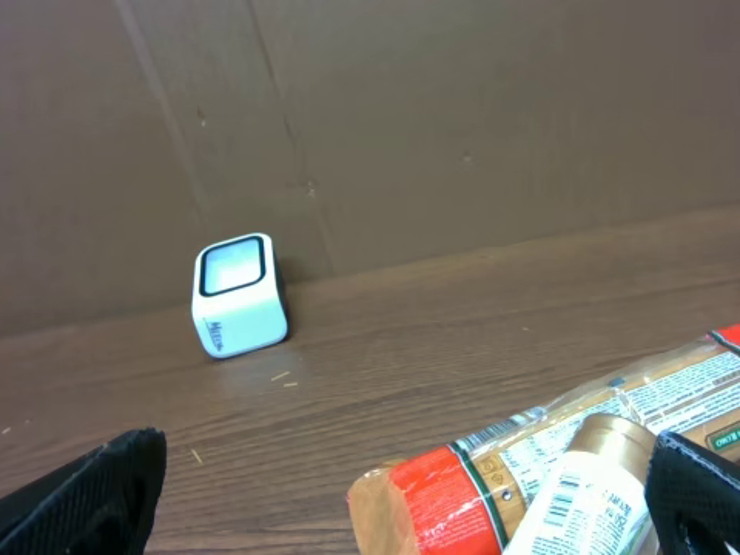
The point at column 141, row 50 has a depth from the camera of 57cm.
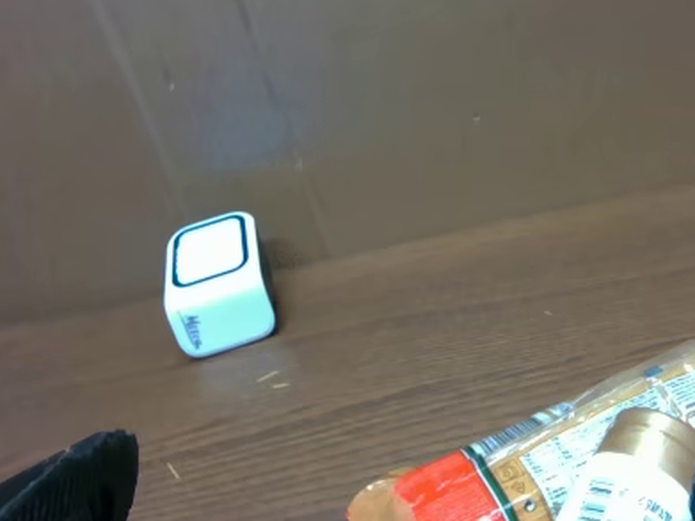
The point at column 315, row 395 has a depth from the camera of 44cm.
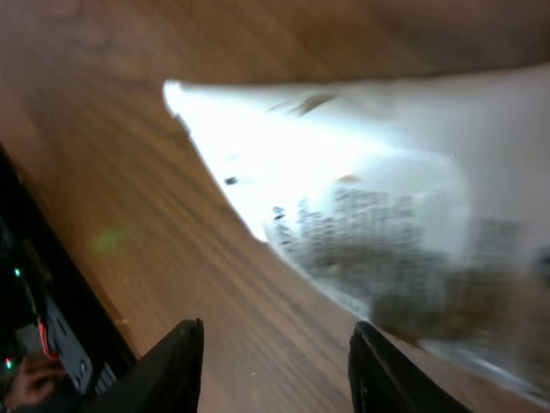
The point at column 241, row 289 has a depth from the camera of 18cm.
